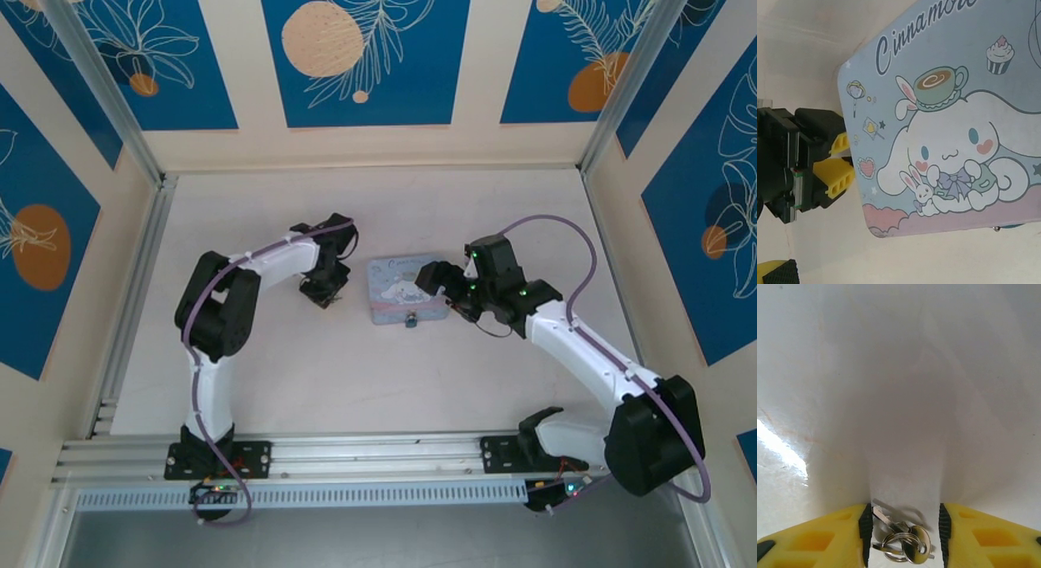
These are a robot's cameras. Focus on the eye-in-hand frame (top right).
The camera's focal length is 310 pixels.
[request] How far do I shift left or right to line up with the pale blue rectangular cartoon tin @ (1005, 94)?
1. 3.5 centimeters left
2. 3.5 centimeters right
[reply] 2
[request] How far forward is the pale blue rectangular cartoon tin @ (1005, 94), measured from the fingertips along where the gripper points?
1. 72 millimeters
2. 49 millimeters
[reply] 1
